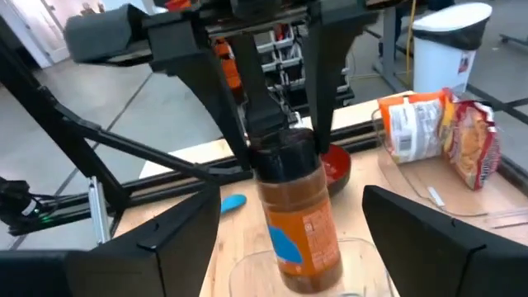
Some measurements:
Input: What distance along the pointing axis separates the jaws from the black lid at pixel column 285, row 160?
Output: around 3.9 cm
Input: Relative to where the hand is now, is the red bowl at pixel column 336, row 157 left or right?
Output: right
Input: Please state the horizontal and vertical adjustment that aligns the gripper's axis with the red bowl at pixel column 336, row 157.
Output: 11.7 cm to the right, 12.7 cm down
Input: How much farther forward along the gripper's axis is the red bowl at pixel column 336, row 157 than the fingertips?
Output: around 35.0 cm
